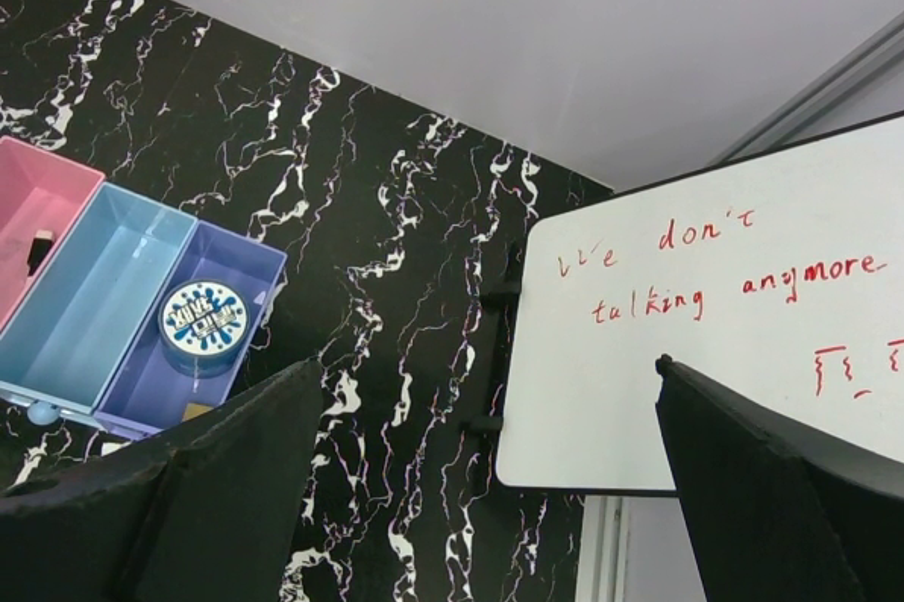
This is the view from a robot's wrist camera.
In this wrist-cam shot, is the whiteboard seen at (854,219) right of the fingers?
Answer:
yes
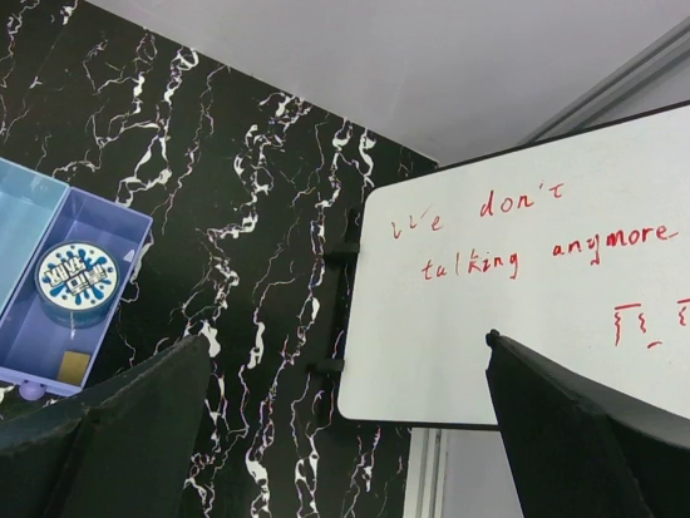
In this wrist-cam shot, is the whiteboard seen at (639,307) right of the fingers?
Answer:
yes
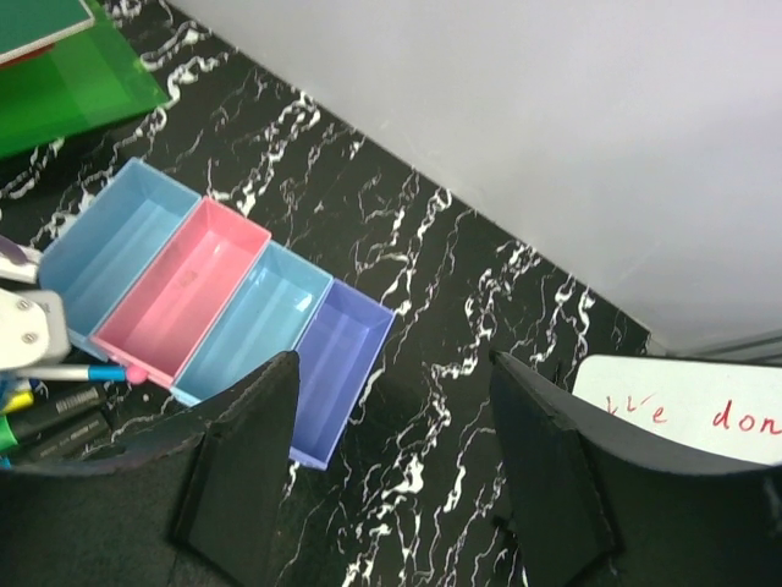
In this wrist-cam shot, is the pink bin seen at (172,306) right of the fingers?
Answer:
no
